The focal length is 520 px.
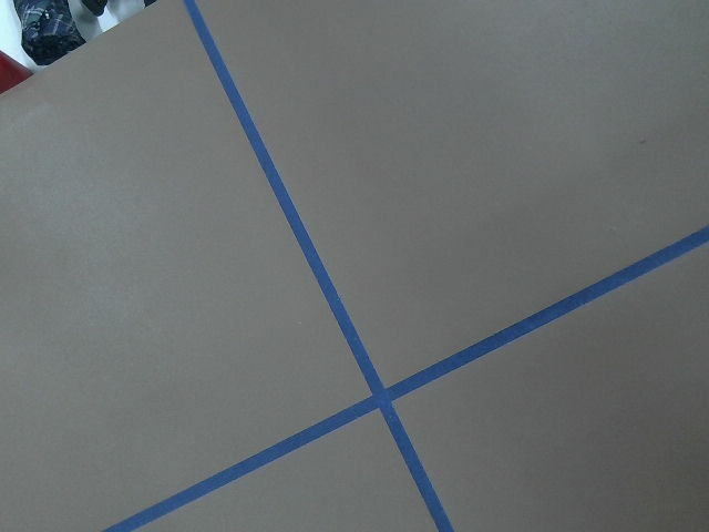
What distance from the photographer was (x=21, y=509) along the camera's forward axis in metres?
0.418

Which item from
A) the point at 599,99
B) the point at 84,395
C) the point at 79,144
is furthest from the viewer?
the point at 79,144

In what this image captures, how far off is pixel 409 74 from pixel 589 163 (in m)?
0.156

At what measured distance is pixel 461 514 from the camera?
36.7 cm

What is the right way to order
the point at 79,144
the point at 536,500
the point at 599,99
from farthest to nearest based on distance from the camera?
1. the point at 79,144
2. the point at 599,99
3. the point at 536,500

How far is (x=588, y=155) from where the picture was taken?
38.6 cm

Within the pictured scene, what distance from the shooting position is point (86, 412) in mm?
421

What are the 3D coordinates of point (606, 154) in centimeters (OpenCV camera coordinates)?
(18.8, -8.5, 38.5)

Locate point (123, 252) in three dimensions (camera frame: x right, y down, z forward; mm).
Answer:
(-195, -14, 435)

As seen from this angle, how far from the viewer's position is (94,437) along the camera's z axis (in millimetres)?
417

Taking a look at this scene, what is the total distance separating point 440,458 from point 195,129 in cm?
33.1

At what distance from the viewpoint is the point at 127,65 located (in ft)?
1.505

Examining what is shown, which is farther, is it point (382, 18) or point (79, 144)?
point (79, 144)

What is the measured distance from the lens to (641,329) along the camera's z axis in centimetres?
36.5

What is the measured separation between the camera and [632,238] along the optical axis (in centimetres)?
37.3

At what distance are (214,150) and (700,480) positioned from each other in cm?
43.7

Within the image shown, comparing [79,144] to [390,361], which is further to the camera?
[79,144]

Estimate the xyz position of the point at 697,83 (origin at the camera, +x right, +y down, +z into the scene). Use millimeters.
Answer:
(255, -138, 381)

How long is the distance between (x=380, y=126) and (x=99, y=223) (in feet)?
0.830

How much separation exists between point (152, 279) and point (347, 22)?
26.9 centimetres

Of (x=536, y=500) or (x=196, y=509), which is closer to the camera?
(x=536, y=500)

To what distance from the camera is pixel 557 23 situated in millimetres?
404

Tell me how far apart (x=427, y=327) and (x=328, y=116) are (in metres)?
0.188
